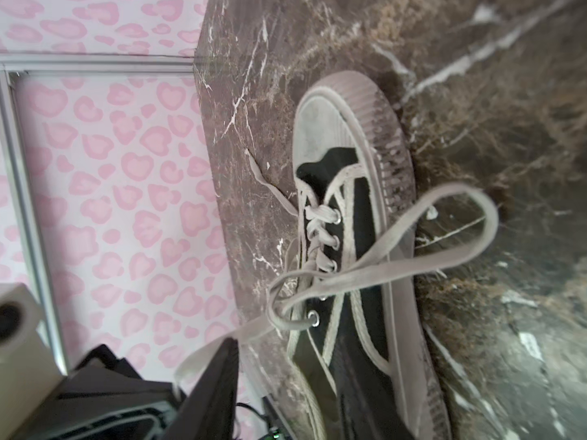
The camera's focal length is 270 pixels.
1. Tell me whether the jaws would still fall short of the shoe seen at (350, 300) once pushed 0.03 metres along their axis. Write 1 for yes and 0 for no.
1
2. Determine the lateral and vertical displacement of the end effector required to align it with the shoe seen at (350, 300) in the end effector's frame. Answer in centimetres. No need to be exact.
The gripper should go 4 centimetres right and 3 centimetres down.
